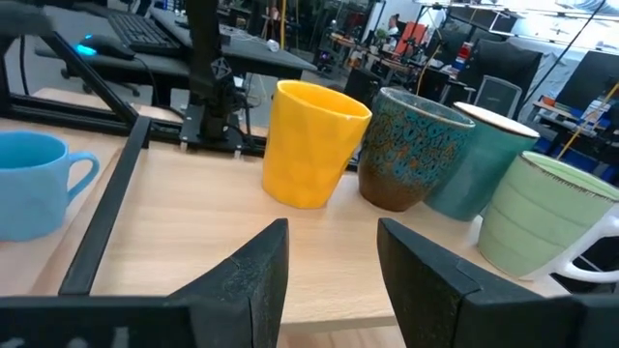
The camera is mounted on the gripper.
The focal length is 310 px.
Q: Taking image rows numbered from the bottom, is the row of the green mug at (551, 216) minus the row of the dark mug at (416, 139) positive or negative?
A: negative
Q: Does the left side of the frame lie nearer to the green mug at (551, 216) than the right side does?
A: no
Q: After a 90-degree counterclockwise rotation of the image, is the green mug at (551, 216) positioned above or below the dark mug at (416, 139)?
A: above
Q: If the gripper swept sideways toward the blue mug at (35, 201), which of its sides, left or right, would the gripper reach first, as seen from the camera?
A: right
Q: If you extend the line from the dark mug at (416, 139) through the blue mug at (35, 201) beyond the blue mug at (35, 201), does it keep heading left or right horizontally?
A: left
Q: A horizontal line sweeps down the photo from the top edge. Which of the dark mug at (416, 139) or the green mug at (551, 216) does it touch first?
A: the dark mug
